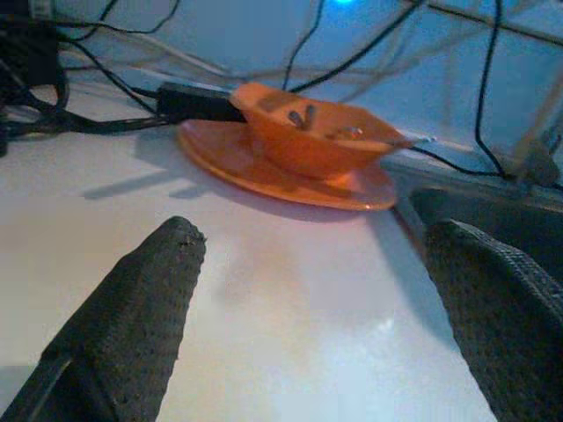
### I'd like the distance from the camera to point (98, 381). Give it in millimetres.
approximately 55 millimetres

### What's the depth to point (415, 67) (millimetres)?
approximately 493 millimetres

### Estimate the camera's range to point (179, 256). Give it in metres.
approximately 0.083 metres

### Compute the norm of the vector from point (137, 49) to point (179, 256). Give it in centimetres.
approximately 48.0 centimetres

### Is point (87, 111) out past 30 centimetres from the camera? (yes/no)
yes

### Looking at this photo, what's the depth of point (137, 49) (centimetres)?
approximately 46.8 centimetres

